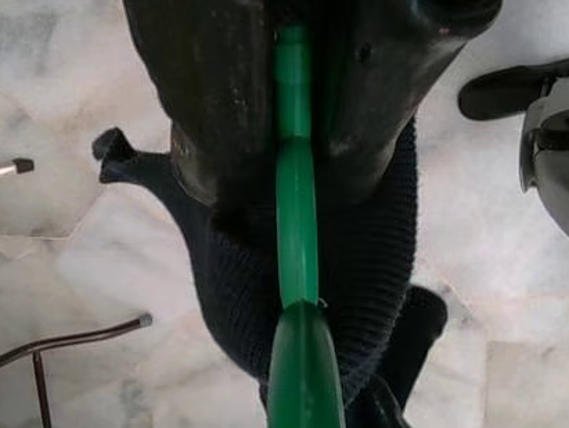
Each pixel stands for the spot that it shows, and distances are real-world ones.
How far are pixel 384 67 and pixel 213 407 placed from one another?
46.50 inches

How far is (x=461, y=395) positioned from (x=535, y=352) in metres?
0.160

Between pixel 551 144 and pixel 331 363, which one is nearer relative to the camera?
pixel 331 363

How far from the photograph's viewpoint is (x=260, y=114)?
6.8cm

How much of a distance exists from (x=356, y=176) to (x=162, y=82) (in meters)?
0.035

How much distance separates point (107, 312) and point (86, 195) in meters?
0.255

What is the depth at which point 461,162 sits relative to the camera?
837 mm

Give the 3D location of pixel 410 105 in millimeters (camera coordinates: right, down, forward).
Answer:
(16, -14, 71)

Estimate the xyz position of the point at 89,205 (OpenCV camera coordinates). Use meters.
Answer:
(-0.356, -0.015, 0.979)

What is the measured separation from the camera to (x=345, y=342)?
94 mm

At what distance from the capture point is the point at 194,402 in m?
1.155

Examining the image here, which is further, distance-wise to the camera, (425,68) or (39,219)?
(39,219)

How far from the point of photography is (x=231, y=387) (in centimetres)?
111.9

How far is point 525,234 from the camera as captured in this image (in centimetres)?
88.2

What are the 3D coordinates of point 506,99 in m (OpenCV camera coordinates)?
(0.292, -0.152, 0.749)

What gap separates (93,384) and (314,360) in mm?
1239

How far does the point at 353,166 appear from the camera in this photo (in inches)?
3.36

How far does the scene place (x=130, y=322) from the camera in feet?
3.400

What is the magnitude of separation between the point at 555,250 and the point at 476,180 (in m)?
0.180

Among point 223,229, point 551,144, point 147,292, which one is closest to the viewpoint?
point 223,229

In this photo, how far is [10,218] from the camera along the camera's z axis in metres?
1.020

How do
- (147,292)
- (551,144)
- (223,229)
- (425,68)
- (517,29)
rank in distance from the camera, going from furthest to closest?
(147,292) > (517,29) > (551,144) > (223,229) > (425,68)

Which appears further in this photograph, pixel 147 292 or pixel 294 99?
pixel 147 292
